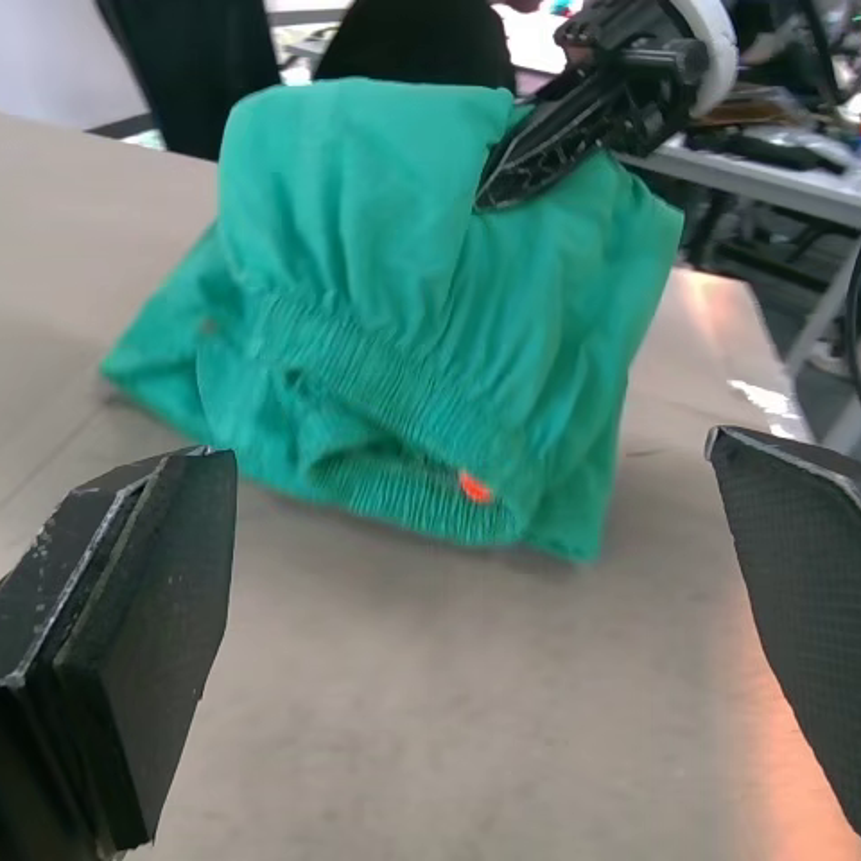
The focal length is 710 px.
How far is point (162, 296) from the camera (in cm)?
33.6
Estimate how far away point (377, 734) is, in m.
0.237
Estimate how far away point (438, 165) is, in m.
0.268
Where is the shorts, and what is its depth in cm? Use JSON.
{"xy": [415, 341], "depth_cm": 27.3}
